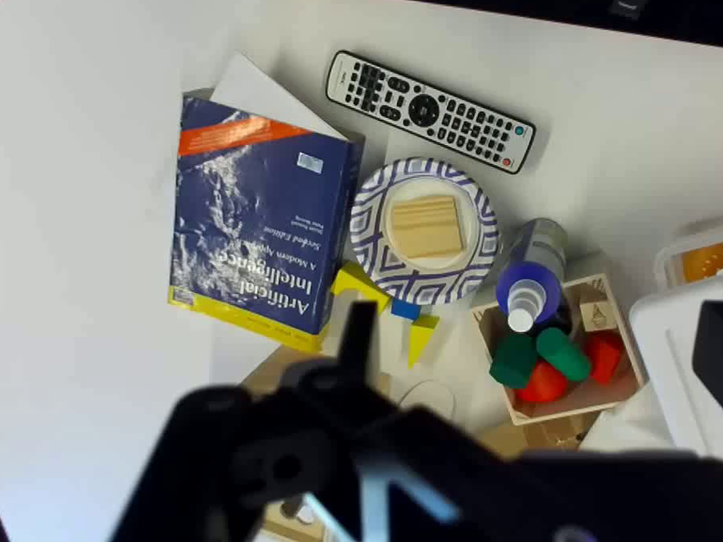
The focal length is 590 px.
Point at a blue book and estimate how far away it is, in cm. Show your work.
Position in the image: (253, 214)
Edge pixels: (174, 204), (341, 245)
Span in the image = sqrt((341 - 174)^2 + (245 - 204)^2) = 172 px
Actual span: about 18.5 cm
Depth = focal length * actual span / span in the image = 590 * 18.5 / 172 = 63.5 cm
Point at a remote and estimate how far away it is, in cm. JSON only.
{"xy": [431, 112], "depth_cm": 55.9}
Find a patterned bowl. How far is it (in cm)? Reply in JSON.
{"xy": [480, 234], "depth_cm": 56.8}
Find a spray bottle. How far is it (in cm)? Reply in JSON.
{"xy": [536, 271], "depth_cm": 45.7}
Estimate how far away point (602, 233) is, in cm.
57.2
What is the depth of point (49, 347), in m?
0.799
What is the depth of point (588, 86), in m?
0.537
